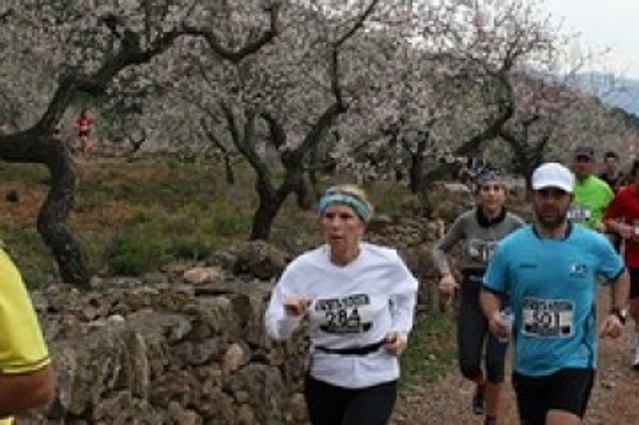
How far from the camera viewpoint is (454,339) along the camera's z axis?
12.7 m

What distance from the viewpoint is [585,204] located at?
493 inches

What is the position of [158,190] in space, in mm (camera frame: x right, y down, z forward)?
(-3605, -498, 26278)

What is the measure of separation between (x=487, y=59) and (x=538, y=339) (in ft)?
74.6

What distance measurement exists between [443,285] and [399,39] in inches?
697

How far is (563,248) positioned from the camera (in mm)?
6306

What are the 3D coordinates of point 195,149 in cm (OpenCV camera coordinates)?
(-331, -168, 3132)

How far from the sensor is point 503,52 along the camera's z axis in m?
28.5

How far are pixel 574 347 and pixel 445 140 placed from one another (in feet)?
79.0

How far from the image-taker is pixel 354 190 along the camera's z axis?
596cm

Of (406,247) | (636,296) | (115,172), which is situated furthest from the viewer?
(115,172)

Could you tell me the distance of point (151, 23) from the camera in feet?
44.2

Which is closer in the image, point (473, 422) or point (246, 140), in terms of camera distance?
point (473, 422)

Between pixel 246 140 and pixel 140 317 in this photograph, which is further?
pixel 246 140

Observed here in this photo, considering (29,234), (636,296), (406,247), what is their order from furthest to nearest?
(29,234), (406,247), (636,296)

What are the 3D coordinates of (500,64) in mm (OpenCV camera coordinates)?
(4468, -3659, 28606)

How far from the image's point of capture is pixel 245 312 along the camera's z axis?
8364 millimetres

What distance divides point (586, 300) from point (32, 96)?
102 feet

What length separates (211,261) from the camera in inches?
421

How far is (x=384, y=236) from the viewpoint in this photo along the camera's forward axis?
14.5 meters

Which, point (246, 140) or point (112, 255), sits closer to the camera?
point (112, 255)

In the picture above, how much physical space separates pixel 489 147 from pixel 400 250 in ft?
100

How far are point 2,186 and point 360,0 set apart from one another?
9111mm
